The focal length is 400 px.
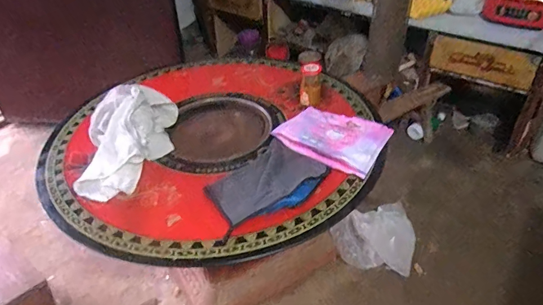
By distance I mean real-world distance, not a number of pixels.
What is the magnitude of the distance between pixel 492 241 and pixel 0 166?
1.846 meters

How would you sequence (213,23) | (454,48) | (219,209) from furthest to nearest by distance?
(213,23), (454,48), (219,209)

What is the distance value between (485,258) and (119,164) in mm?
1194

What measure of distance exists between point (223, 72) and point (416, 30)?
77.7 centimetres

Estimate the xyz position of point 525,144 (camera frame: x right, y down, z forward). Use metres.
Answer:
(0.952, -0.031, 1.501)

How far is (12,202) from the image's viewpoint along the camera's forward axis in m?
1.542

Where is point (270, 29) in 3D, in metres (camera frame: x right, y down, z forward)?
(-0.004, -0.566, 1.840)

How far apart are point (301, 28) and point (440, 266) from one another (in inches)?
44.26

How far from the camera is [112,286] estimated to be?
132.1cm

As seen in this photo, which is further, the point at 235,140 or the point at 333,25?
the point at 333,25

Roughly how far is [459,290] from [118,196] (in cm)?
109.0

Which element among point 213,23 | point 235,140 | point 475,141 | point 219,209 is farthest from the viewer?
point 213,23

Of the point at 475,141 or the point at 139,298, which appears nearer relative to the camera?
the point at 139,298

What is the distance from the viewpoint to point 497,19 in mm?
1352

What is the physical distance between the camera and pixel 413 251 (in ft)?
4.503

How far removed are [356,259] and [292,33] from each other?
3.388ft

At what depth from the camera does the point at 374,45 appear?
112.0 cm

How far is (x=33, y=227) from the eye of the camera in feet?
4.606

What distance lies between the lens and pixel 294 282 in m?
1.311

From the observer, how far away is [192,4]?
6.606ft

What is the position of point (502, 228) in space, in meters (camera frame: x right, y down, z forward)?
(0.800, 0.263, 1.389)

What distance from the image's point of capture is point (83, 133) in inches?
40.10
